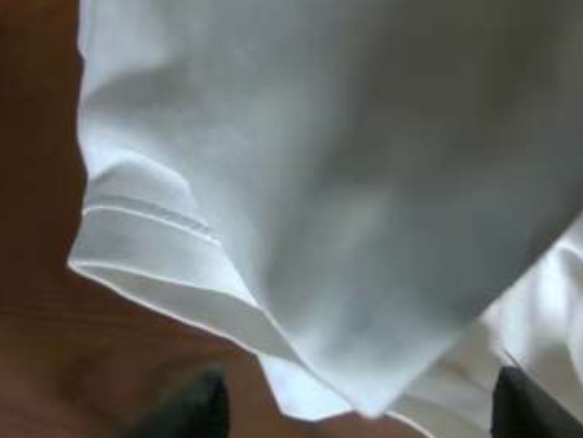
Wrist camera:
> Out of pixel (139, 371) and pixel (564, 243), which one is the farther away?
pixel (139, 371)
> Estimate how far pixel (2, 387) lies from pixel (573, 349) in the physical scene.
~45.0 cm
> does pixel (48, 291) sit further than 70 cm away from the lens
no
> If I'm looking through this camera, how far away is pixel (73, 27)?
~24.4 cm
> which is nearer, pixel (573, 349) or pixel (2, 387)
pixel (573, 349)
> i need the depth for pixel (91, 430)
~40.5 cm
> Measure pixel (564, 243) to pixel (73, 27), straight line.
~21.8 cm
> Could you work out the distance between pixel (48, 291) and pixel (91, 430)?
~11.8 cm
